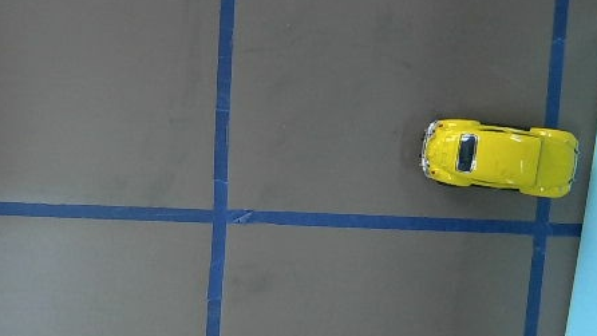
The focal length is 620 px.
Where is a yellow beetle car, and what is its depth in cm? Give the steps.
Pixel: (465, 153)
Edges: (422, 149), (574, 166)
Apparent size = √((574 − 422)² + (166 − 149)²) = 153 px
Physical size ≈ 10.3 cm
Depth = focal length × physical size / apparent size = 620 × 10.3 / 153 = 41.7 cm
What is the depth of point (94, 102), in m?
0.441
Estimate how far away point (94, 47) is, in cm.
43.6
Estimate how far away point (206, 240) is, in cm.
45.4
